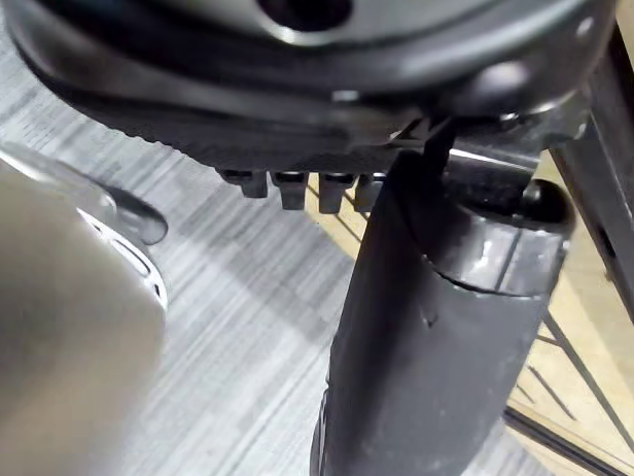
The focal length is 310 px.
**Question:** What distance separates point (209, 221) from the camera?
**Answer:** Its depth is about 0.612 meters.

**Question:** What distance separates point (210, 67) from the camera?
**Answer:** Its depth is about 0.044 meters.

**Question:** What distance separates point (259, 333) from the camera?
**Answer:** Its depth is about 0.657 meters.

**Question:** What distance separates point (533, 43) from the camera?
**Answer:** Its depth is about 0.039 meters.

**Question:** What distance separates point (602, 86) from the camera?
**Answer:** Its depth is about 0.118 meters.

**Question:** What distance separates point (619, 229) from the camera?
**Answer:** Its depth is about 0.173 meters.

